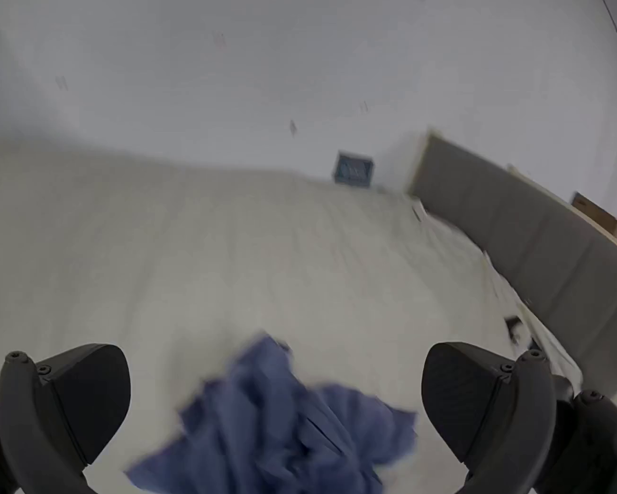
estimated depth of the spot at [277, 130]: 38.2 in
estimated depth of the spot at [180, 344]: 13.5 in
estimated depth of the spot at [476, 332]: 20.2 in
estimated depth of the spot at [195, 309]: 15.8 in
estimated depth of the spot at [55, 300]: 11.5 in
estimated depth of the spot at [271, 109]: 36.0 in
